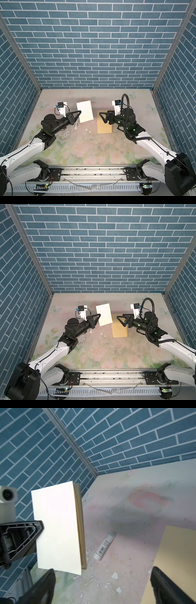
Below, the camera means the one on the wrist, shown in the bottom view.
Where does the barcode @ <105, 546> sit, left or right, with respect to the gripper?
Right
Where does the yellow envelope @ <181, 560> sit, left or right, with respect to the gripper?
Right
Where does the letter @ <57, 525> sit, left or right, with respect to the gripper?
Left
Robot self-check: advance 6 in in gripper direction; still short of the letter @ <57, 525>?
No
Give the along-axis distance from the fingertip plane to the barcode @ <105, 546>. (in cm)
22.8 cm
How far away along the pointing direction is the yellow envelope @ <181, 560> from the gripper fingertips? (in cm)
11.6 cm
